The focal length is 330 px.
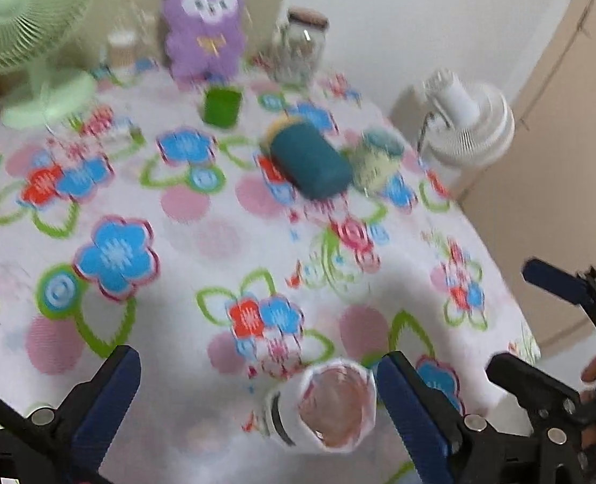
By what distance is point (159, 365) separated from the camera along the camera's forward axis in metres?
0.239

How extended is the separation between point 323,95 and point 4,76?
2.011 ft

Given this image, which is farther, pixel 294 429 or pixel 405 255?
pixel 405 255

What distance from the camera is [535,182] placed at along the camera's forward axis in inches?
41.23

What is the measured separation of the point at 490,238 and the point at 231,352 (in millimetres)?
1393

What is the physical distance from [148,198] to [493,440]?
35.8cm

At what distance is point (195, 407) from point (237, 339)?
0.231ft

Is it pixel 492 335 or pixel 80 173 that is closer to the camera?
pixel 80 173

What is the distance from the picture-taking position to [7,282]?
0.740 ft

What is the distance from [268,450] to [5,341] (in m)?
0.253

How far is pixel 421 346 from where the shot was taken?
32.4 cm

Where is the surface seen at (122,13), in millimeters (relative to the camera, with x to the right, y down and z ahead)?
(-287, -411, 412)

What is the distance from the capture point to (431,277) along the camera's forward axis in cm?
38.4

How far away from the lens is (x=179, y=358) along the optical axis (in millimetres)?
248

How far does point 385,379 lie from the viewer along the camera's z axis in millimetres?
105

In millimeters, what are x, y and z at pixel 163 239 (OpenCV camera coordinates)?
(-134, -4, 308)

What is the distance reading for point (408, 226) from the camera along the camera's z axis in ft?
1.395

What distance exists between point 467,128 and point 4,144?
3.307 ft

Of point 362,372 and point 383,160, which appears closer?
point 362,372

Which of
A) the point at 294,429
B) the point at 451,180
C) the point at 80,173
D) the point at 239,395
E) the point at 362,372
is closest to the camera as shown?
the point at 294,429

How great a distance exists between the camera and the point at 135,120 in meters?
0.403

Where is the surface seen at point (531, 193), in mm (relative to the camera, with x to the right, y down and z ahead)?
(947, -205, 1073)

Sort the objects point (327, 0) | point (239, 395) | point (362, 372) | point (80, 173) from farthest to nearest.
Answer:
point (327, 0) → point (80, 173) → point (239, 395) → point (362, 372)
